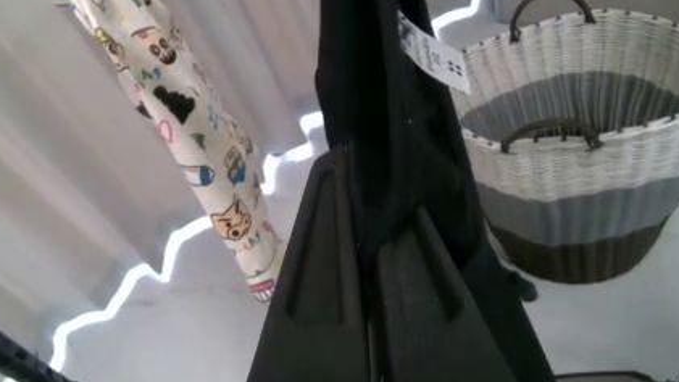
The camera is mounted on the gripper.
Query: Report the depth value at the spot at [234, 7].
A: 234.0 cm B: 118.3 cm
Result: B: 118.3 cm
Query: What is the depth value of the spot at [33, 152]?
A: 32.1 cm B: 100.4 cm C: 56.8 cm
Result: B: 100.4 cm
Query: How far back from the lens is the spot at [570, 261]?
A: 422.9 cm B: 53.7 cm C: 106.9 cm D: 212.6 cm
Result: C: 106.9 cm
